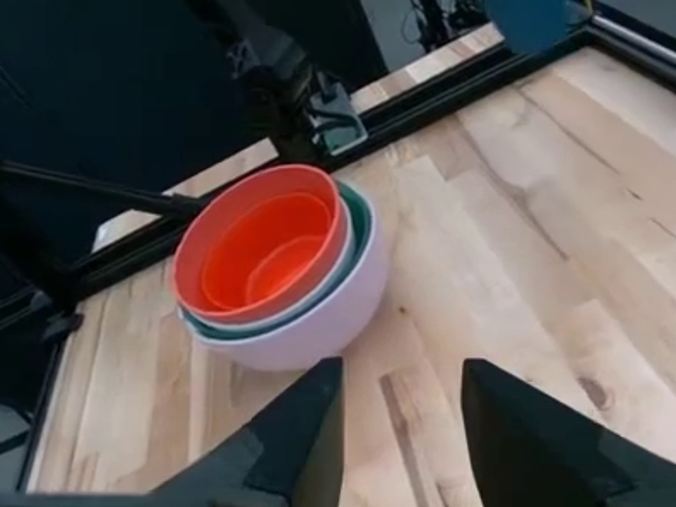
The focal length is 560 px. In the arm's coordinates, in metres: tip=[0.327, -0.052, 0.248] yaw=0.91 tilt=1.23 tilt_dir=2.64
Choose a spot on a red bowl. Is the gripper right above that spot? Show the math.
Red bowl: pixel (259, 247)
Spot straight below the gripper: below the image
Offset right in the image ≈ -0.177 m
Offset up in the image ≈ 0.326 m
Image right, in the arm's axes = (cos(yaw), sin(yaw)) = (cos(0.91), sin(0.91)) = (0.614, 0.790)
Image up, in the arm's axes = (-sin(yaw), cos(yaw)) = (-0.790, 0.614)
Move = offset right × image right + offset up × image up = -0.177 × (0.614, 0.790) + 0.326 × (-0.790, 0.614) = (-0.366, 0.060) m
Goal = tip + move = (0.327, -0.052) + (-0.366, 0.060) = (-0.039, 0.008) m
Distance to move = √((-0.366)² + 0.060²) = 0.371 m
Lined up (within 0.02 m)? 0.371 ≥ 0.02, so no
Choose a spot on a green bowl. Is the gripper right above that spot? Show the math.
Green bowl: pixel (351, 268)
Spot straight below the gripper: below the image
Offset right in the image ≈ -0.083 m
Offset up in the image ≈ 0.246 m
Image right, in the arm's axes = (cos(yaw), sin(yaw)) = (cos(0.91), sin(0.91)) = (0.614, 0.790)
Image up, in the arm's axes = (-sin(yaw), cos(yaw)) = (-0.790, 0.614)
Move = offset right × image right + offset up × image up = -0.083 × (0.614, 0.790) + 0.246 × (-0.790, 0.614) = (-0.245, 0.085) m
Goal = tip + move = (0.327, -0.052) + (-0.245, 0.085) = (0.082, 0.033) m
Distance to move = √((-0.245)² + 0.085²) = 0.259 m
Lined up (within 0.02 m)? 0.259 ≥ 0.02, so no
